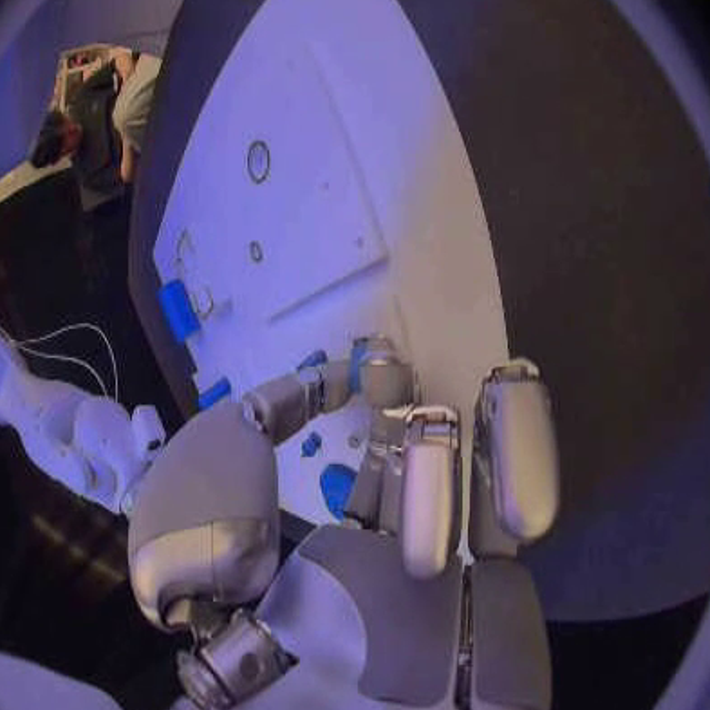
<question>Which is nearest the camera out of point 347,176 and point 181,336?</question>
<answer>It looks like point 347,176 is nearer.</answer>
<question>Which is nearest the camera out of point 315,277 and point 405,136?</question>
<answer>It looks like point 405,136 is nearer.</answer>
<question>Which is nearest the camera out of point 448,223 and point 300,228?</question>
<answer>It looks like point 448,223 is nearer.</answer>
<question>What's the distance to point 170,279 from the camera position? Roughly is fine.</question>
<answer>About 27 cm.</answer>
